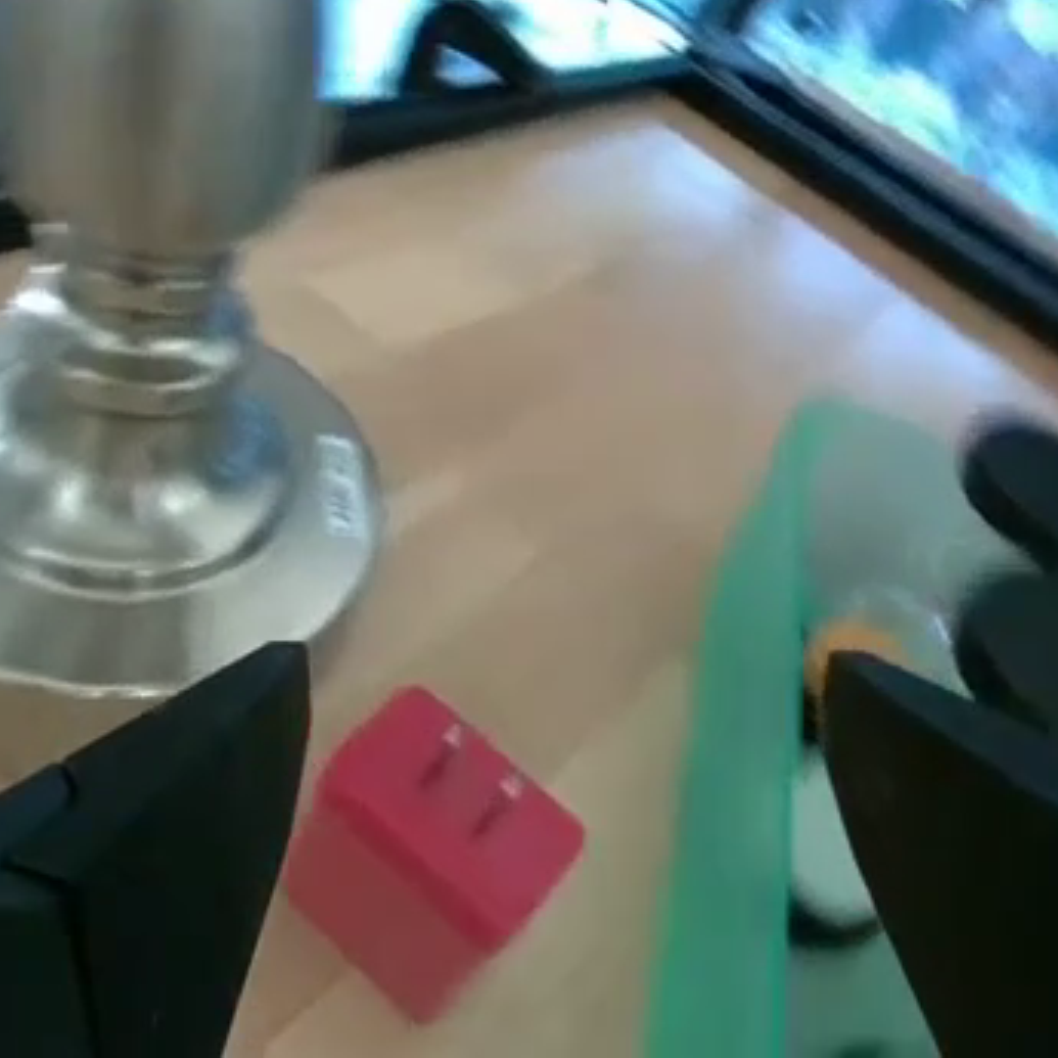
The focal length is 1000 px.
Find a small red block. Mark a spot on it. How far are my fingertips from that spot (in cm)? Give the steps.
Where the fingertips would meet: pixel (561, 690), depth ≈ 11.0 cm
Small red block: pixel (433, 847), depth ≈ 17.4 cm
Ahead = object depth - fingertip depth = 17.4 - 11.0 = 6.4 cm
Right of the fingertips ≈ -1.6 cm
Down from the fingertips ≈ 3.9 cm
Total distance = √(ahead² + right² + down²) = √(6.4² + (-1.6)² + 3.9²) = 7.7 cm
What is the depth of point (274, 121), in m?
0.159
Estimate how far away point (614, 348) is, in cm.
39.9
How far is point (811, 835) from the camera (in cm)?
24.6
